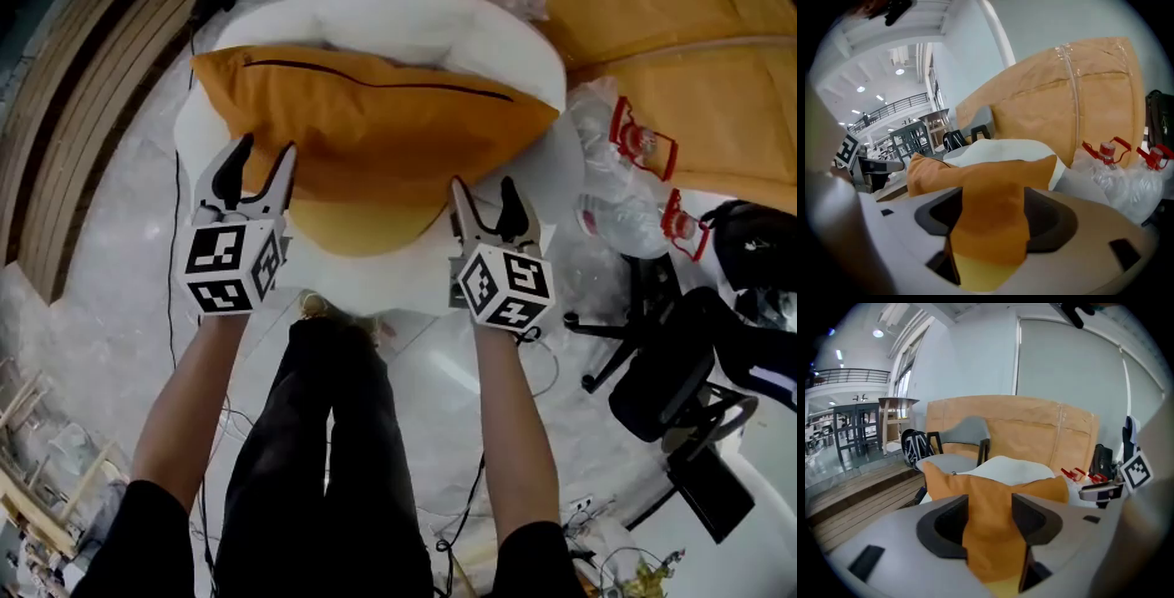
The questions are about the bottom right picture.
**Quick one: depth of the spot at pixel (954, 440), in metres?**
Its depth is about 0.794m.

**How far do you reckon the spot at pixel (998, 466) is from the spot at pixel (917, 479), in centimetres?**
The distance is about 96.1cm.

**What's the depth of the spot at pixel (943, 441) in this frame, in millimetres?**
It's about 743mm away.

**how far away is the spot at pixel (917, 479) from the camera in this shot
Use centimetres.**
Looks like 77.2cm.

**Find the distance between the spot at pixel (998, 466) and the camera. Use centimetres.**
Roughly 39.4cm from the viewpoint.

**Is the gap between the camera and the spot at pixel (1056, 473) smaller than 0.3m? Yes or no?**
no

